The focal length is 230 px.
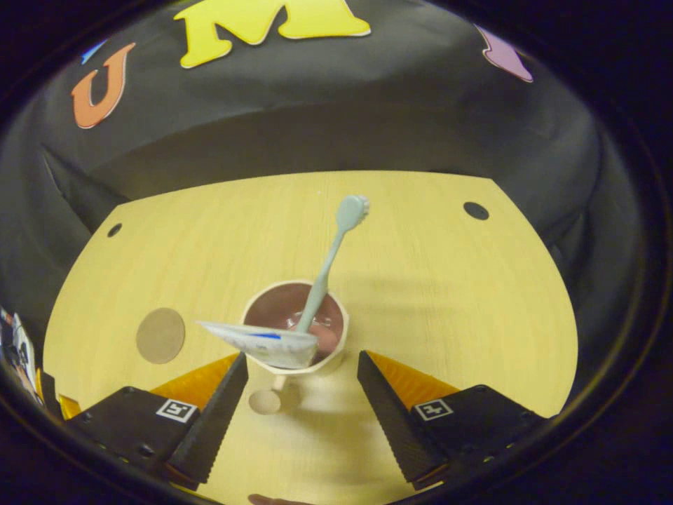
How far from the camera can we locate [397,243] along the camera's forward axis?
31.7 centimetres

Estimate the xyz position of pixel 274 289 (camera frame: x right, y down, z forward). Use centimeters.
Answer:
(-4.5, 3.1, 16.0)

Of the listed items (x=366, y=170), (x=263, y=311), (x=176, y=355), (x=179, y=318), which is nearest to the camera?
(x=263, y=311)

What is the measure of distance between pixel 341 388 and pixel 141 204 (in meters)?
0.670

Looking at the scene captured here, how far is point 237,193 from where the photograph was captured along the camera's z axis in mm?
414

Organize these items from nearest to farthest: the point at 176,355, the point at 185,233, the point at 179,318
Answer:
the point at 176,355
the point at 179,318
the point at 185,233

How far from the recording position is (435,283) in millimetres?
273

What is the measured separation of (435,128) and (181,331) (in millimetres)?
577

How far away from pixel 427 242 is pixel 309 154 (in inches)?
11.76

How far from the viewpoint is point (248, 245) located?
320 mm

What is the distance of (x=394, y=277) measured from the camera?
281 mm

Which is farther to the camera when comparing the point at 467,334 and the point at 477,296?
the point at 477,296

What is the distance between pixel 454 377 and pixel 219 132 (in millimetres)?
587

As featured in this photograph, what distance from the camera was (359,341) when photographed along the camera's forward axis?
22.7 centimetres

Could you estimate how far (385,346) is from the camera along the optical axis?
0.223 m

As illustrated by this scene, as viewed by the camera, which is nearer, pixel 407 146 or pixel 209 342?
pixel 209 342

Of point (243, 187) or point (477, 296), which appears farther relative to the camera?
point (243, 187)

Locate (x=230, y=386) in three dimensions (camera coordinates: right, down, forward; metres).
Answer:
(-0.056, 0.085, 0.094)

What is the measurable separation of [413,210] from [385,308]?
206mm

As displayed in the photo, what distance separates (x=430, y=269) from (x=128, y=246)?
1.873 feet

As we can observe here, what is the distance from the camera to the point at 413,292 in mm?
266

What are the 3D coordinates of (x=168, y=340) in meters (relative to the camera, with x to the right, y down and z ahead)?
(-0.215, 0.132, 0.213)

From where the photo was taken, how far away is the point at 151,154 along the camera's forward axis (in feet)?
1.136
